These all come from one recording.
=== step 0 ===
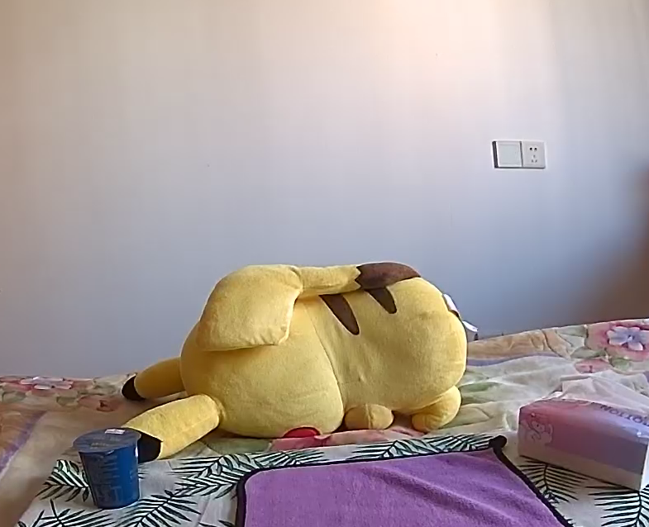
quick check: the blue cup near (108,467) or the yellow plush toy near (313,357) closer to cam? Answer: The blue cup
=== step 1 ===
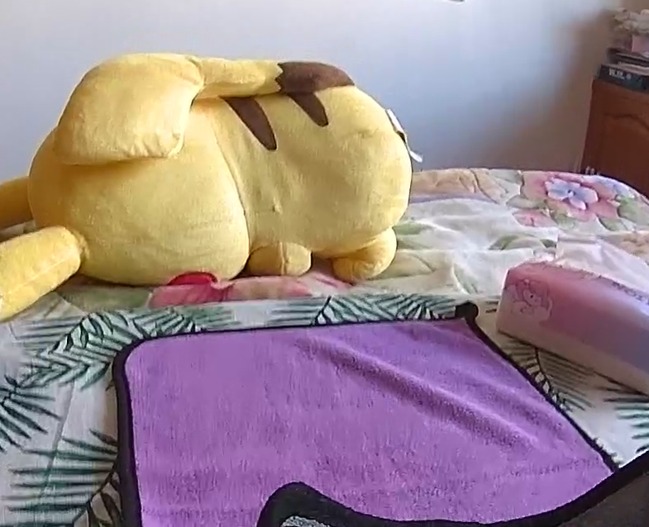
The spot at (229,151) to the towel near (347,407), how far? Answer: ~0.31m
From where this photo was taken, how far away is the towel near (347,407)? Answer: ~0.37m
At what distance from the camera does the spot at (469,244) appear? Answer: ~0.78m
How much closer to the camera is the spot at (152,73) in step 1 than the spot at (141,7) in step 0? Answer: 1.18m
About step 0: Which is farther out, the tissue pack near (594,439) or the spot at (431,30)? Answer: The spot at (431,30)
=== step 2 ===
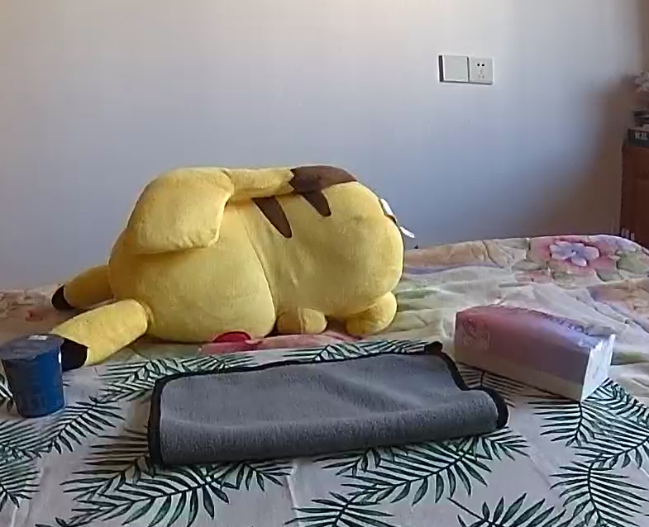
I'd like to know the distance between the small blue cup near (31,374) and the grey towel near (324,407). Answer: ~0.27m
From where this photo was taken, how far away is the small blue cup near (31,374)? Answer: ~0.52m
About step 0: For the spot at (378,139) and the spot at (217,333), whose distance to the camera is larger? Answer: The spot at (378,139)
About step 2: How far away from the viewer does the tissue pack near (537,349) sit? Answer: ~0.58m
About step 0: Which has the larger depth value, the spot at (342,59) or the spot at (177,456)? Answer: The spot at (342,59)
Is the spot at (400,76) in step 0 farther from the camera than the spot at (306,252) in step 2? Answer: Yep
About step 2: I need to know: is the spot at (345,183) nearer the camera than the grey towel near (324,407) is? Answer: Nope
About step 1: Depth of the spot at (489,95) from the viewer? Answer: ~1.75m
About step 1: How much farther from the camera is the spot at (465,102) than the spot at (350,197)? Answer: ~1.13m
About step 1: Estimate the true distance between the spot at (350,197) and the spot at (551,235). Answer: ~0.38m
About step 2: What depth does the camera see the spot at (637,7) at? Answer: ~1.82m
